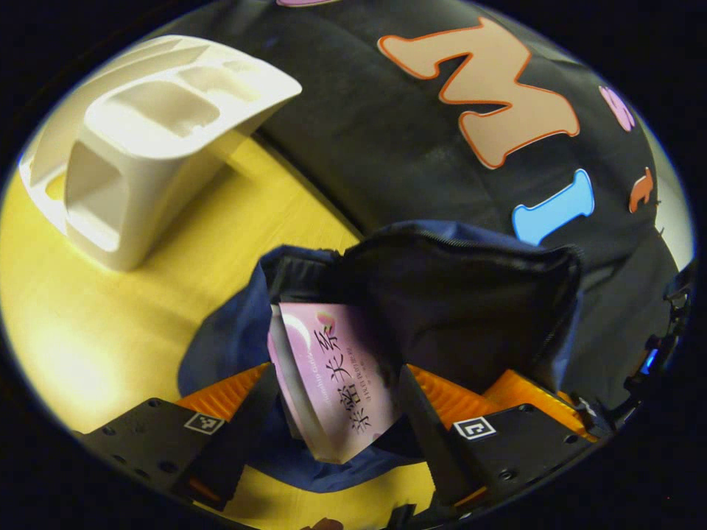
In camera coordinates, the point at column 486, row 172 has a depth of 0.352 meters.
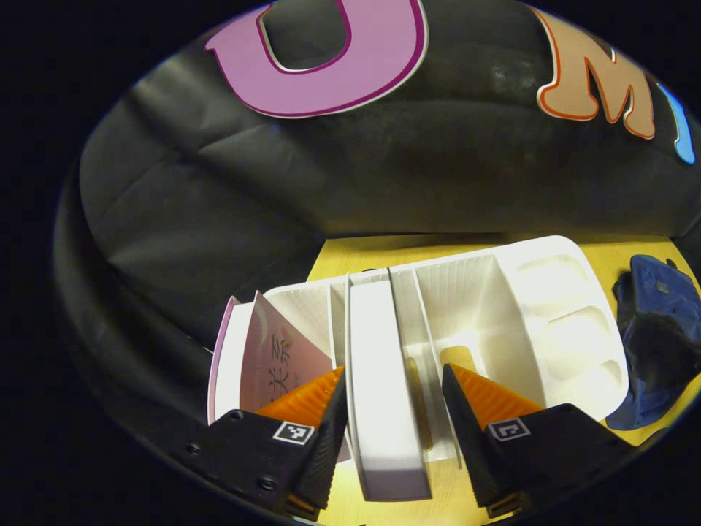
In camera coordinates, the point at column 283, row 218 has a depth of 0.455 meters.
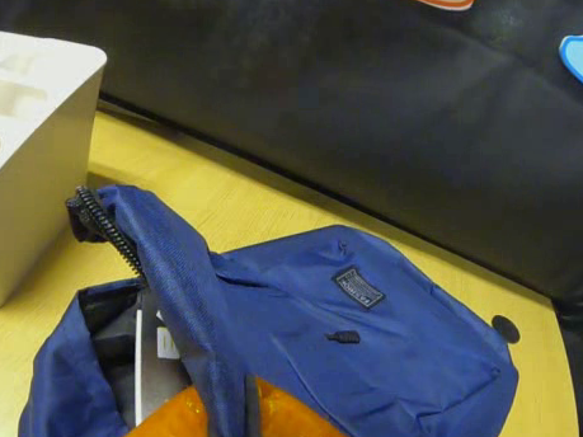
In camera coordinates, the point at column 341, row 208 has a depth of 0.583 meters.
